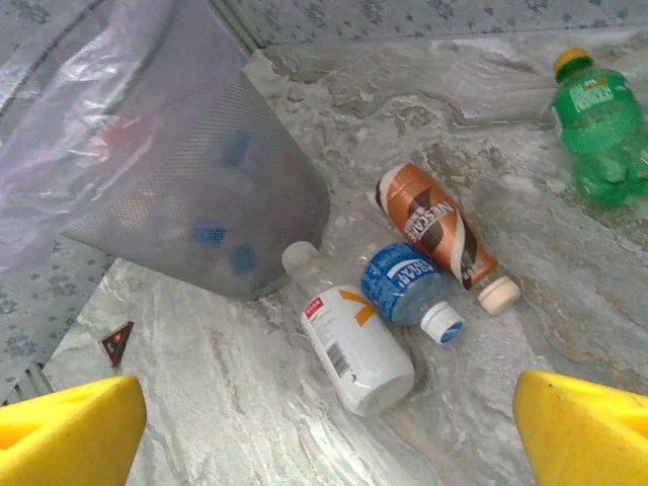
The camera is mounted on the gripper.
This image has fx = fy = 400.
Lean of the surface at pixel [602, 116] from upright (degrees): 83 deg
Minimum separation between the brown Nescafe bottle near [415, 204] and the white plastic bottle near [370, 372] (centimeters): 6.6cm
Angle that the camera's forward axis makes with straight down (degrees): 41 deg
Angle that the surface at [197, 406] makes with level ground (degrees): 0 deg
